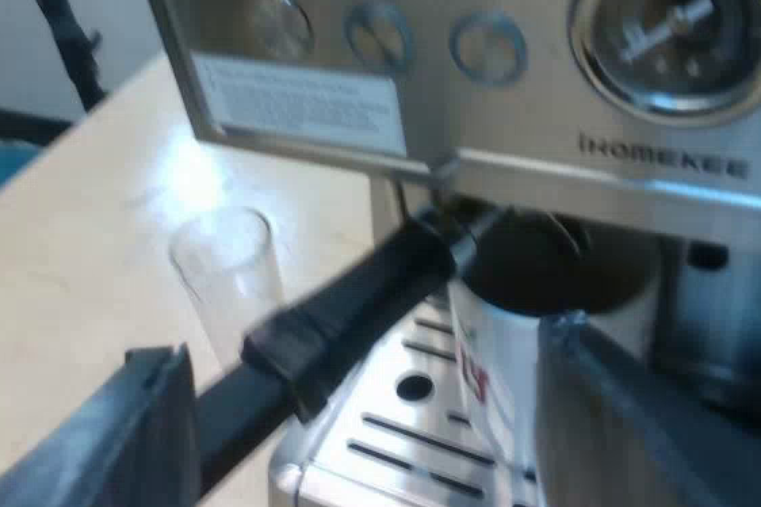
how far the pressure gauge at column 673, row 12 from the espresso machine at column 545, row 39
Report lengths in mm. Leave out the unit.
29

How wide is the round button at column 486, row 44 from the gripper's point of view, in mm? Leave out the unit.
19

